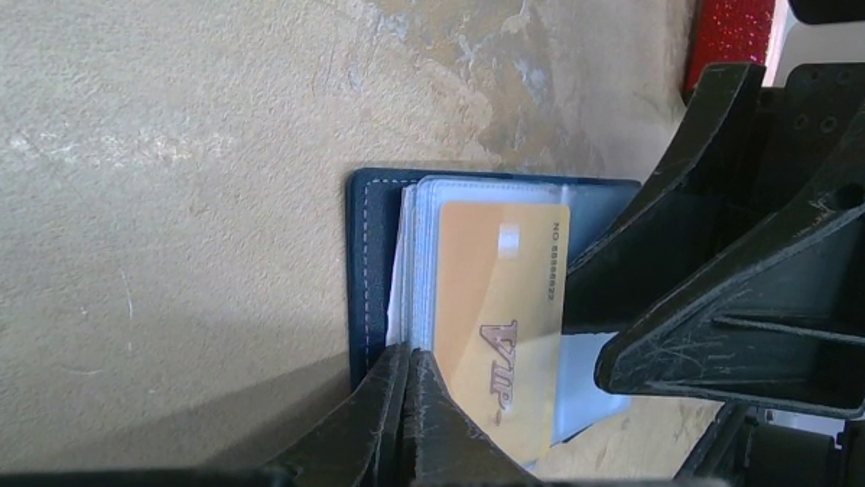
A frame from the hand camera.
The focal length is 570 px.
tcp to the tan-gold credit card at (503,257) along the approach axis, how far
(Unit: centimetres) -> Approx. 3.2 cm.
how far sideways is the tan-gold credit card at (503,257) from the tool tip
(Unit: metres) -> About 0.027 m to the right.
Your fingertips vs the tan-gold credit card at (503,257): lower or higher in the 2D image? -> The fingertips are lower in the 2D image.
